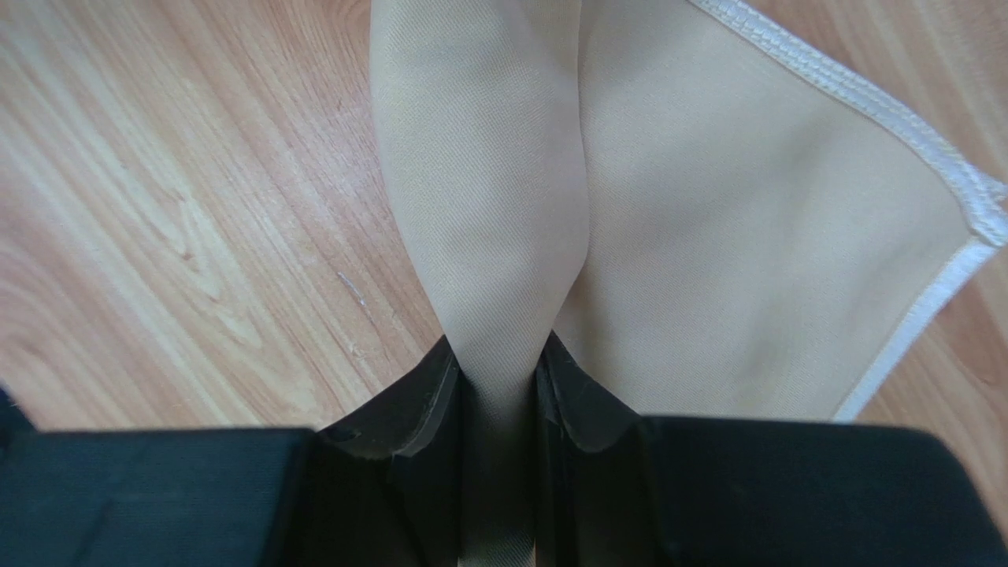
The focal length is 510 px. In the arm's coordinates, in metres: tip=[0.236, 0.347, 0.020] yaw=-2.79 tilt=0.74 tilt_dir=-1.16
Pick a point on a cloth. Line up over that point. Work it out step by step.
Cloth: pixel (673, 198)
Going straight down, the gripper lands at: (495, 340)
Offset right in the image ~ 0.051 m
Offset up in the image ~ 0.041 m
Image right, in the arm's axes = (cos(yaw), sin(yaw)) = (cos(-2.79), sin(-2.79)) = (-0.939, -0.344)
Image up, in the arm's axes = (-sin(yaw), cos(yaw)) = (0.344, -0.939)
Move = offset right * image right + offset up * image up = 0.051 * (-0.939, -0.344) + 0.041 * (0.344, -0.939) = (-0.034, -0.056) m
Target = tip + move = (0.236, 0.347) + (-0.034, -0.056) = (0.202, 0.291) m
Length of the move = sqrt((-0.034)**2 + (-0.056)**2) = 0.066 m
Lined up to begin with (within 0.02 m)? 0.066 >= 0.02, so no
